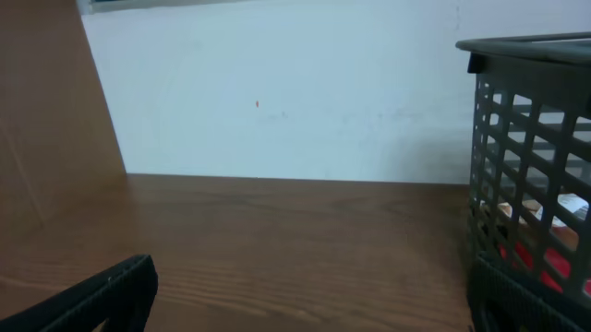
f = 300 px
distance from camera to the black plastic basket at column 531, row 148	21.9 cm
